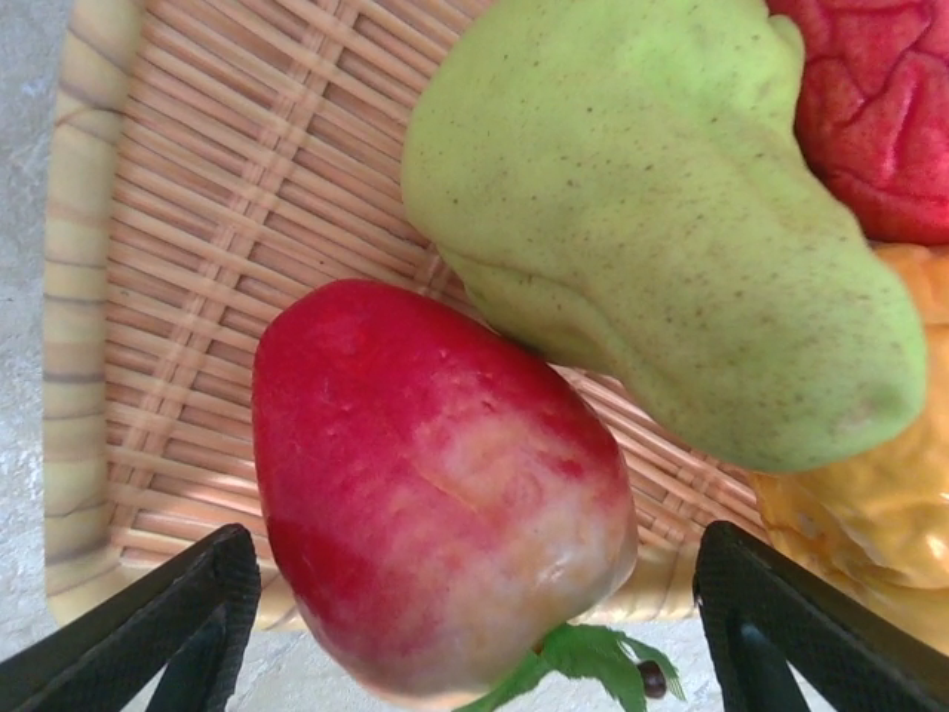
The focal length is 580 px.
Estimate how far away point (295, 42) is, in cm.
10.2
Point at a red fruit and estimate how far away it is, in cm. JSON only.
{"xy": [438, 497], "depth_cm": 8.0}
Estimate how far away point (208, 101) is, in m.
0.099
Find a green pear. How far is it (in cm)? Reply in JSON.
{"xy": [653, 223], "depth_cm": 6.4}
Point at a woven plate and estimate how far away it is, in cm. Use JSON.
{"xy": [208, 223], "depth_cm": 10.5}
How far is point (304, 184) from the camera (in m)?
0.110
